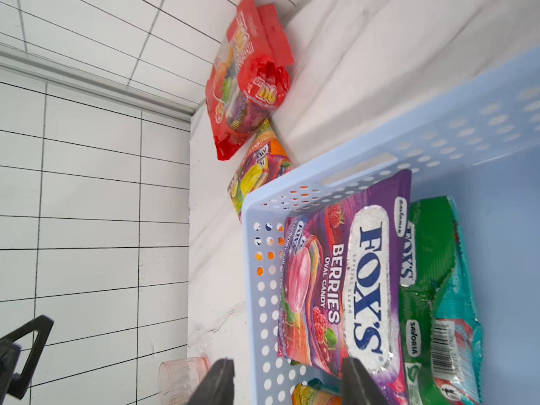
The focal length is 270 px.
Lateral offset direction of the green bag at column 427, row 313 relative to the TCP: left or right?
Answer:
Right!
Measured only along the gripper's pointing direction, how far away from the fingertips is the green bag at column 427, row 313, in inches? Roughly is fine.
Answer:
Approximately 3 in.
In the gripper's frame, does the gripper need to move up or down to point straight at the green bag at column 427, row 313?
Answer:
Down.
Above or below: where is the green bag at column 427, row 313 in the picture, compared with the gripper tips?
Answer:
Above.
